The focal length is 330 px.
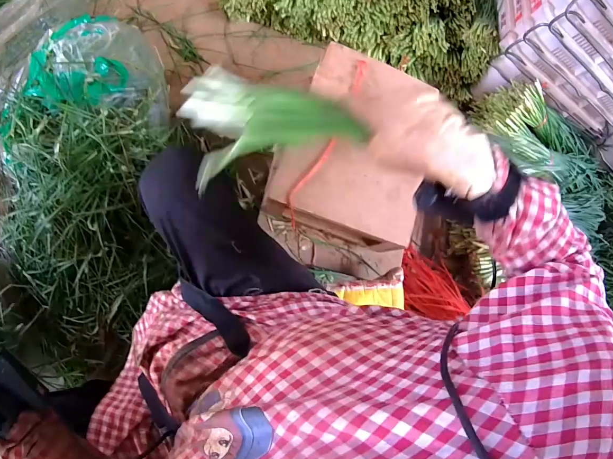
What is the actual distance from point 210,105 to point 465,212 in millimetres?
270

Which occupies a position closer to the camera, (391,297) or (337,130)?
(337,130)

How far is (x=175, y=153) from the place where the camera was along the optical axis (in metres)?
0.36

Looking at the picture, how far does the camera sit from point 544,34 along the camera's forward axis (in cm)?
56.9

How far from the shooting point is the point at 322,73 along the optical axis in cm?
58.5

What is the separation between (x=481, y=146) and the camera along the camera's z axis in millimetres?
233

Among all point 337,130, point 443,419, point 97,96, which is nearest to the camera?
point 443,419

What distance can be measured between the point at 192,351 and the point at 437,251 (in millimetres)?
732

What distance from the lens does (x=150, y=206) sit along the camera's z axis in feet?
1.23

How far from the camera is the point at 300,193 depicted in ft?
1.79

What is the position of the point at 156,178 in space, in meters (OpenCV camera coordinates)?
(-0.182, -0.059, 0.364)

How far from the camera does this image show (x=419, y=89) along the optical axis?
2.037 ft

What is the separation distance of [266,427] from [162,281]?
49.6 centimetres

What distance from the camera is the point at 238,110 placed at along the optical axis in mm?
302

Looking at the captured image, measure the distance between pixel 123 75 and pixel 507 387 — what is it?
795mm

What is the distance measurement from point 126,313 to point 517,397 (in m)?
0.69

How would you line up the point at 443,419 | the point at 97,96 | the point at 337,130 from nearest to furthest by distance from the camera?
the point at 443,419
the point at 337,130
the point at 97,96

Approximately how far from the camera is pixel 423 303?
0.78 m

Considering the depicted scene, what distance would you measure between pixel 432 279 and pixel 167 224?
644 mm

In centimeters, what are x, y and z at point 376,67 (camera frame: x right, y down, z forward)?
(14.2, -33.3, 60.3)

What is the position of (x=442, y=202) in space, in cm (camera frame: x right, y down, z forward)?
(12.5, -2.3, 28.2)

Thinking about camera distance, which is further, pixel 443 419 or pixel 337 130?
pixel 337 130
